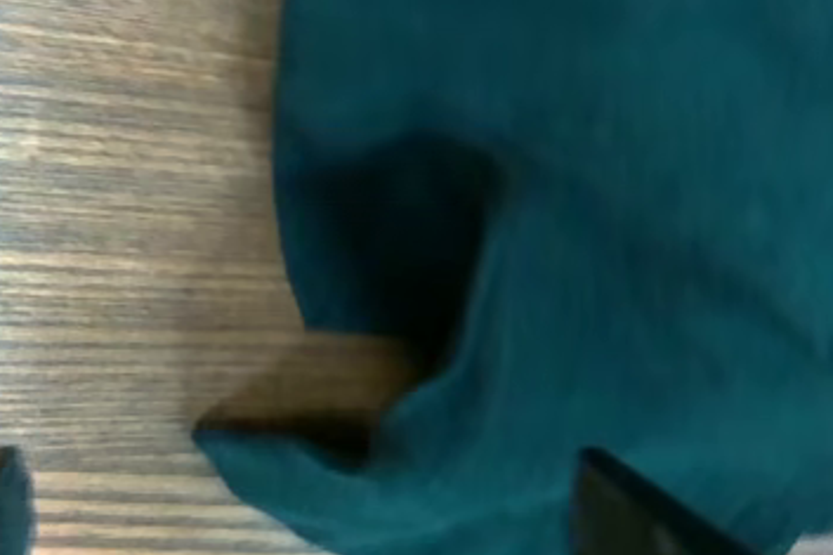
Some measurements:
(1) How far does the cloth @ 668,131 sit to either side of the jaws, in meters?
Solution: Right 0.070 m.
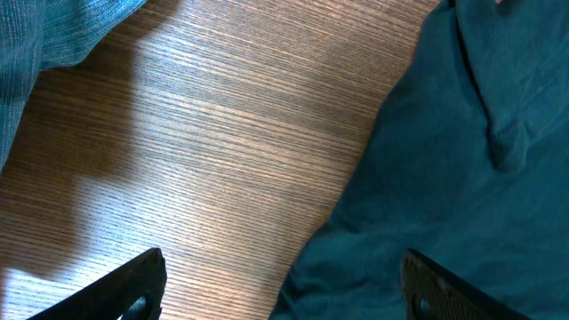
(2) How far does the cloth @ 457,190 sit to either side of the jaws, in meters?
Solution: Right 0.100 m.
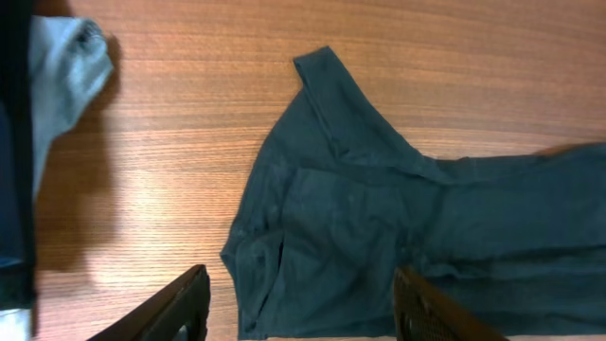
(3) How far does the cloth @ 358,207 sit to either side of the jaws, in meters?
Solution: Right 0.054 m.
